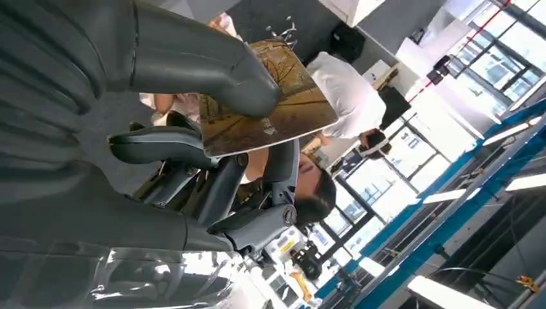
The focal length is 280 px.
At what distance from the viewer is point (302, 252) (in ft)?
6.75

